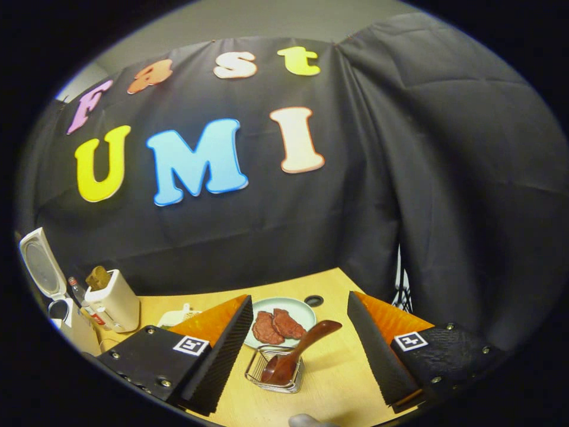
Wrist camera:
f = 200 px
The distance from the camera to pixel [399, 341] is 2.1 in.
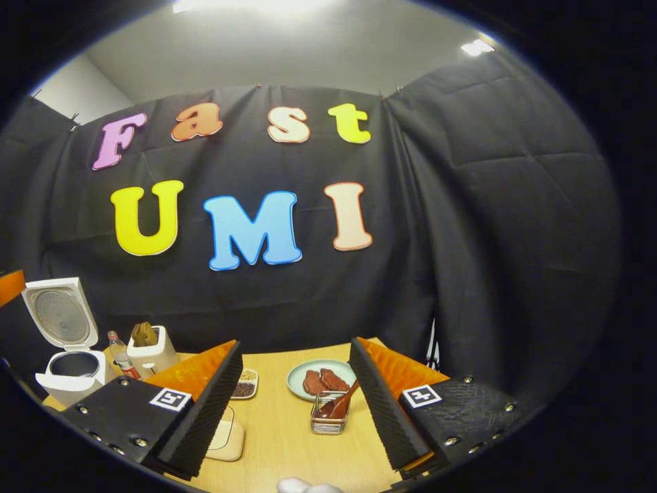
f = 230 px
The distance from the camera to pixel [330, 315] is 31.6 in.
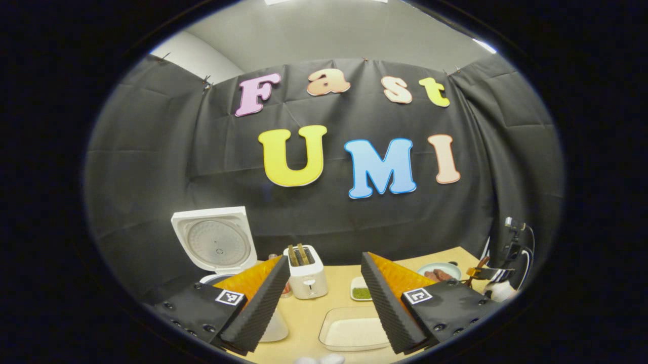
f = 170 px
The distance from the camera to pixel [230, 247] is 17.2 in.
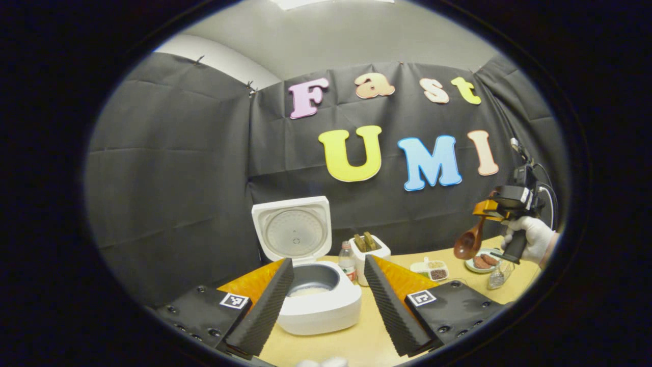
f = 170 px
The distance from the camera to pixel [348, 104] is 35.1 in.
